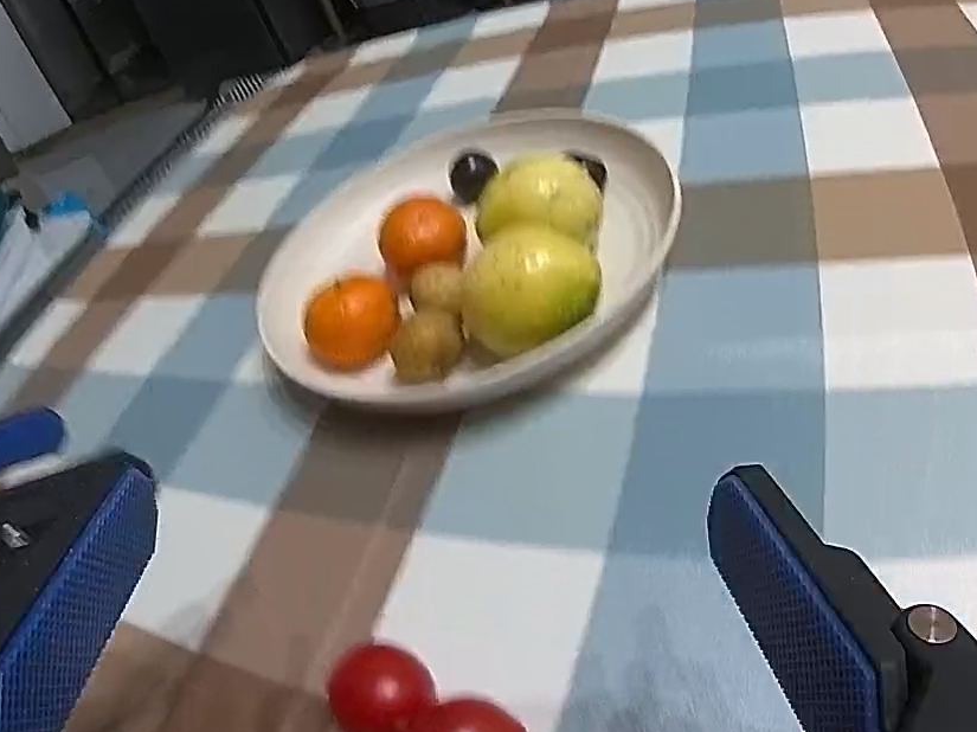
Suppose the picture is mirrored top-to-bottom. Is the orange at x=349, y=320 then to the right or left of the yellow-green fruit at x=533, y=283? Answer: left
Which side edge of the image is the orange at x=349, y=320 not nearer to than the yellow-green fruit at x=533, y=283, left or right? Answer: right
